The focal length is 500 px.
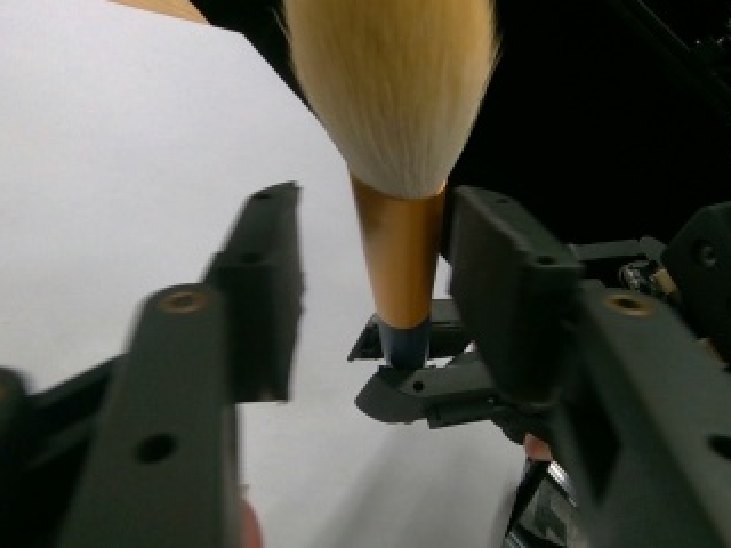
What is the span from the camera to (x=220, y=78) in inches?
17.95

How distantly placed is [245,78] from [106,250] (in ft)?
1.010

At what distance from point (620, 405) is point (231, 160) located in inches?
14.03

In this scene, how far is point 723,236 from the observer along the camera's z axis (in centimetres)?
15.3

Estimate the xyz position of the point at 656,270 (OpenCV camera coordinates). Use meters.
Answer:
(0.104, -0.001, 0.180)

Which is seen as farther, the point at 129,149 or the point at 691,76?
the point at 691,76

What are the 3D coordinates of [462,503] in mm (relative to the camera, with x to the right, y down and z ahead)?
(58, 139, 300)

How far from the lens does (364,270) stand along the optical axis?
0.398 metres

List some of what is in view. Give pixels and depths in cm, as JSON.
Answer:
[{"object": "gold ferrule", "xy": [398, 250], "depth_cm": 9.1}]

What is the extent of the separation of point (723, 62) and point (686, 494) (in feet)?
4.047

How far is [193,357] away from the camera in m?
0.066

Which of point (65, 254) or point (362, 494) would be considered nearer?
point (65, 254)

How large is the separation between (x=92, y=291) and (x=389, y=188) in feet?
0.642

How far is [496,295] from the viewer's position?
93mm

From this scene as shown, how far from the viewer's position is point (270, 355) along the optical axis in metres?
0.087

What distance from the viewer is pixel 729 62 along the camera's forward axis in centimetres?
98.4

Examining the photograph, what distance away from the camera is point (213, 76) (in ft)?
1.473

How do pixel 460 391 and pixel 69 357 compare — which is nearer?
pixel 460 391
